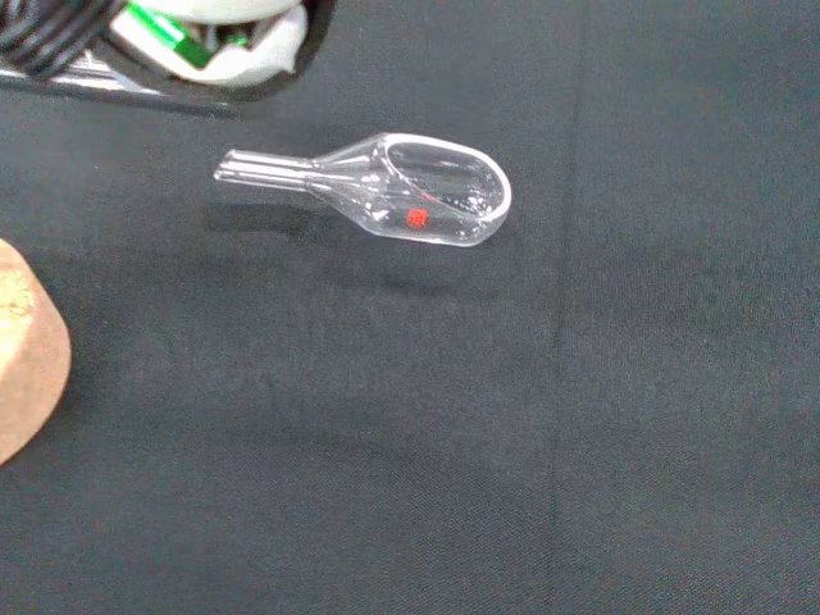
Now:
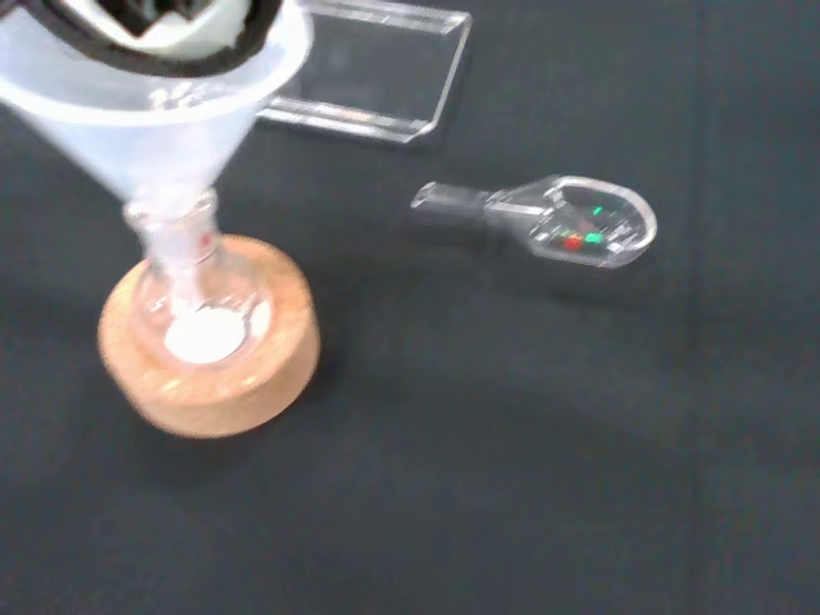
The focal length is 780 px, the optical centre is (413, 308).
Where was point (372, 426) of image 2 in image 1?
[130, 470]
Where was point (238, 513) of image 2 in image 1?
out of view
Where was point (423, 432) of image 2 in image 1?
[199, 475]
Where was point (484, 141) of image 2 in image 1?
[316, 98]
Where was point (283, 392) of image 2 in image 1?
[2, 432]
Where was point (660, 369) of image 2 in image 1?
[517, 374]
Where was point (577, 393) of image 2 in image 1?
[409, 411]
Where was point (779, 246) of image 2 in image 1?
[670, 213]
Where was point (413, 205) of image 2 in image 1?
[217, 177]
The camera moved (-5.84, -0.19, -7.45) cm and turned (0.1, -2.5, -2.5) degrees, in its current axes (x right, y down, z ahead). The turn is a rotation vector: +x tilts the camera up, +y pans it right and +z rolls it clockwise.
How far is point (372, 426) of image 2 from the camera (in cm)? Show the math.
Same point in image 1: (130, 470)
Lens distortion: small
Corrected for the turn = (130, 470) rotated by (-0.1, 2.5, 2.5) degrees = (161, 457)
Disparity in x = 161 − 372 = -211 px
Pixels from centre = 161 − 413 = -252 px
Depth = (focal length × move right − pixels from centre × move ahead) / disparity = (780 × (-5.84) − (-252) × (-7.45)) / (-211) = (-4555.2 − 1877.4) / (-211) = -6432.6 / (-211) = 30.5 cm
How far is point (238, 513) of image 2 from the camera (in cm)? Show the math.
Same point in image 1: out of view, so can't triangulate
Depth ≈ 28.9 cm
